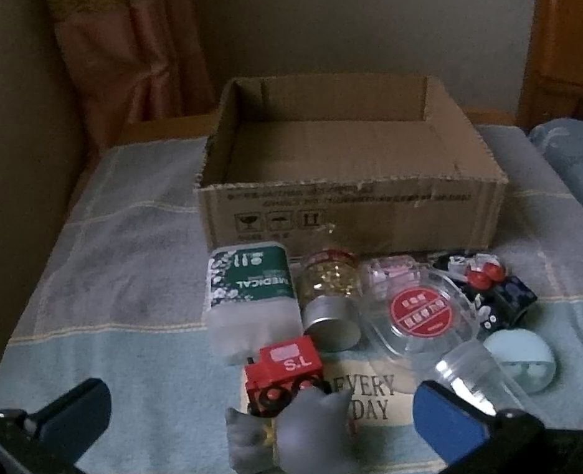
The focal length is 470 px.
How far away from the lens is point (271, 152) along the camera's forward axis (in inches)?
20.21

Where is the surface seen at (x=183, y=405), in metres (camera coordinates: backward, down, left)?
(-0.293, 0.113, 0.072)

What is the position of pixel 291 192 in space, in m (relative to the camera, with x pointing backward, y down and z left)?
(-0.348, -0.034, 0.000)

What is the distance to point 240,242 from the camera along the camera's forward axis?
379 mm

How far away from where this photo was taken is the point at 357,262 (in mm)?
342

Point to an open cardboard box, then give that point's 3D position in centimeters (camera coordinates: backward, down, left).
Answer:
(349, 208), at (-36.1, -2.2, -4.5)

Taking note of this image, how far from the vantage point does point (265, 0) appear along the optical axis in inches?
36.27

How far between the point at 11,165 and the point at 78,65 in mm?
218

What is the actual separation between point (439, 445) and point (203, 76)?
850mm

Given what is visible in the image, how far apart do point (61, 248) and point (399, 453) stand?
14.41 inches

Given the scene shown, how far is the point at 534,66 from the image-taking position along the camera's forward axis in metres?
0.813

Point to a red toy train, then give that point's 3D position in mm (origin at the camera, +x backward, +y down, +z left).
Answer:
[284, 374], at (-280, 85, 4)

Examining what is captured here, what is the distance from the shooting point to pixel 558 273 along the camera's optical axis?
37.3 centimetres

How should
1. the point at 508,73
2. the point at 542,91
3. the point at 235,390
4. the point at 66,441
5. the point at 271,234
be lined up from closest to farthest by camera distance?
the point at 66,441, the point at 235,390, the point at 271,234, the point at 542,91, the point at 508,73

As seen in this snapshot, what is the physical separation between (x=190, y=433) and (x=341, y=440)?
10.3cm

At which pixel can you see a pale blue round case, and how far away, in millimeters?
(519, 356), 287 millimeters

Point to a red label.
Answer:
[417, 321]

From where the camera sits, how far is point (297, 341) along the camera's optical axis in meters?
0.301

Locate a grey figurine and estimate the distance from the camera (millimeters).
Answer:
(305, 441), 234 millimeters

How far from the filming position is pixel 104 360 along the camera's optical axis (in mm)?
318

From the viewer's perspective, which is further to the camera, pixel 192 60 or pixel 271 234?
pixel 192 60

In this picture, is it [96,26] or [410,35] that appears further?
[410,35]
